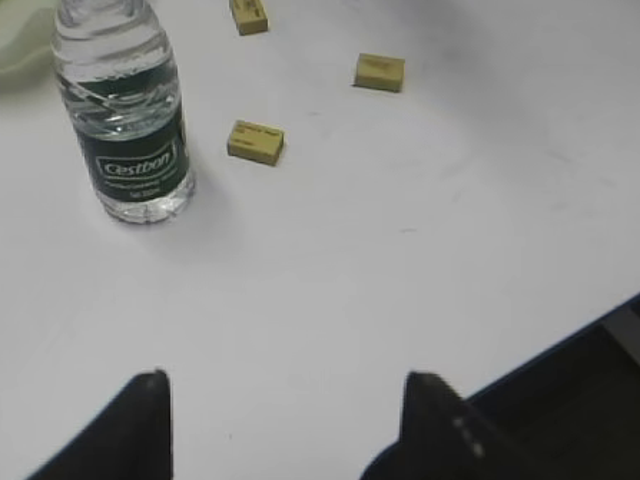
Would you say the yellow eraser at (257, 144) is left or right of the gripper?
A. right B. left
B.

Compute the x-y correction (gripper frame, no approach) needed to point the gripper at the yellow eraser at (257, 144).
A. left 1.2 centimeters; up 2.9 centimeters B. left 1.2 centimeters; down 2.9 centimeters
B.

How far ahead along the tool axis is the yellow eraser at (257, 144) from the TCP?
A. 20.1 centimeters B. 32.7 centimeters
B.

